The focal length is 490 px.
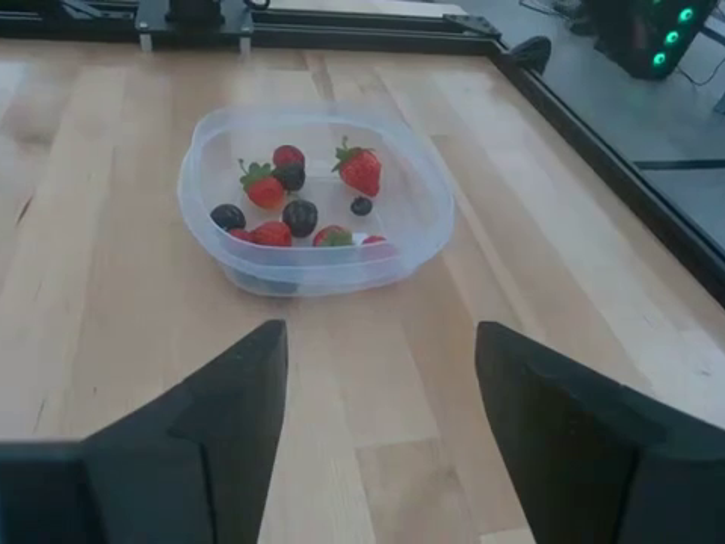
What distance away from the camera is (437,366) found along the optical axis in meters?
0.300

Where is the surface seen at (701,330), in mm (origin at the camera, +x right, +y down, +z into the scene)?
(233, 40, 352)

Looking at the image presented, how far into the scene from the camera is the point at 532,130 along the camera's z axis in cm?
52.0

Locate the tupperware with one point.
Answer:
(316, 197)

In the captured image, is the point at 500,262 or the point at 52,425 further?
the point at 500,262

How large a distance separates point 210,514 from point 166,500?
1.5 cm

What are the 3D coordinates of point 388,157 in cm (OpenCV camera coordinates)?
(2.0, -8.9, 38.5)

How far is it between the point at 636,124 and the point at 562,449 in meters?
2.860

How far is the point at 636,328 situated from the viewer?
0.344m

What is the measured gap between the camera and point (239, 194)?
0.348 metres

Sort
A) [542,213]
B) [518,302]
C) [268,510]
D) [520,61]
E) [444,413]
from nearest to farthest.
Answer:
[268,510]
[444,413]
[518,302]
[542,213]
[520,61]

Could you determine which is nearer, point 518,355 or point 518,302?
point 518,355

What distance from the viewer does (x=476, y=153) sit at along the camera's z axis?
0.467 m

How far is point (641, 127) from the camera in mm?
2489

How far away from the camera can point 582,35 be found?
324.8cm

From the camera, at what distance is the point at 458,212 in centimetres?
39.8

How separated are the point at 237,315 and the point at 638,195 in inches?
14.09

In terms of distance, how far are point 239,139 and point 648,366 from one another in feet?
1.041
